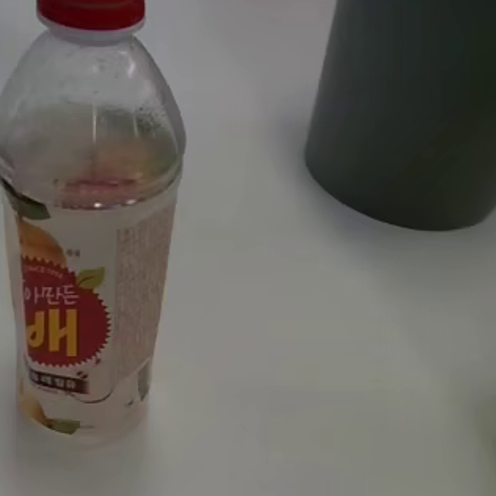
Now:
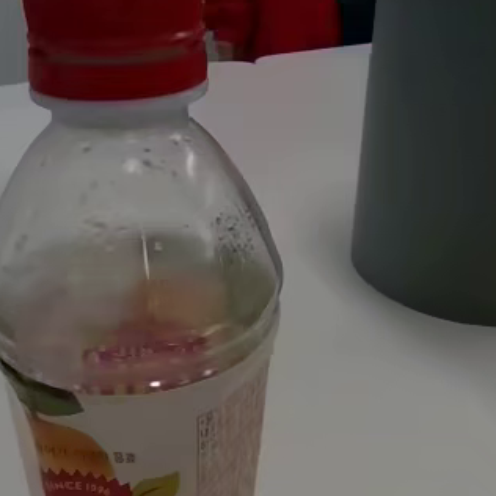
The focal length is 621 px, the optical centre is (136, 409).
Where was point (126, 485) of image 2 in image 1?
[72, 273]
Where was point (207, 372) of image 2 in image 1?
[129, 202]
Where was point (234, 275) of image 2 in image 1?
[149, 145]
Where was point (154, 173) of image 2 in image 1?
[106, 75]
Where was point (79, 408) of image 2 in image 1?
[48, 216]
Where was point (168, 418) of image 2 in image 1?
[101, 229]
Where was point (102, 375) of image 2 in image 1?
[65, 196]
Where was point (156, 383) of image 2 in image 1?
[97, 205]
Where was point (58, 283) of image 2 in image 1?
[43, 135]
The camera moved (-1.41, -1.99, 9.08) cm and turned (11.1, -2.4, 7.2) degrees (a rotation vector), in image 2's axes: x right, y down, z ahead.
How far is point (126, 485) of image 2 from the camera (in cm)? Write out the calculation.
Match in image 1: (72, 273)
Lens distortion: small
Corrected for the turn = (72, 273) rotated by (-11.1, 2.4, -7.2) degrees = (91, 403)
Parallax in y = 403 - 485 = -82 px
Pixels from centre = 403 - 409 = -6 px
Depth = (focal length * move down - pixels from centre * move ahead) / parallax = (621 * (-1.99) - (-6) * 9.08) / (-82) = (-1235.79 - (-54.48)) / (-82) = -1181.31 / (-82) = 14.4 cm
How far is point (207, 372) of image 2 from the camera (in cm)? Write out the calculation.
Match in image 1: (129, 202)
Lens distortion: small
Corrected for the turn = (129, 202) rotated by (-11.1, 2.4, -7.2) degrees = (137, 330)
Parallax in x = 137 - 207 = -70 px
Pixels from centre = 137 - 136 = 1 px
Depth = (focal length * move right - pixels from centre * move ahead) / parallax = (621 * (-1.41) - 1 * 9.08) / (-70) = (-875.61 - 9.08) / (-70) = -884.69 / (-70) = 12.6 cm
